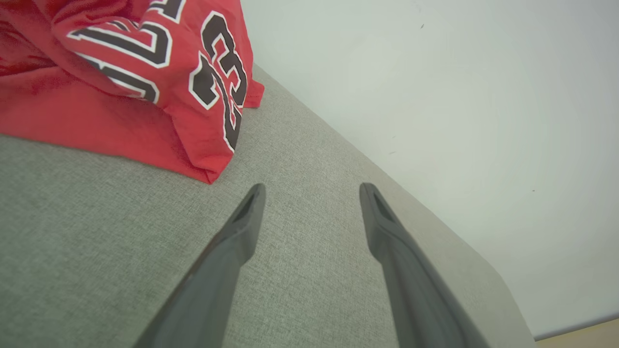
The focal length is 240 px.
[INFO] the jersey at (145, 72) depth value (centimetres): 13.1
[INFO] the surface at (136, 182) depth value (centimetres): 16.2
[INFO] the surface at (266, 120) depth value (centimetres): 29.8
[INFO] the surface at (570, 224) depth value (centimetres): 68.8
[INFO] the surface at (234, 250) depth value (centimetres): 7.8
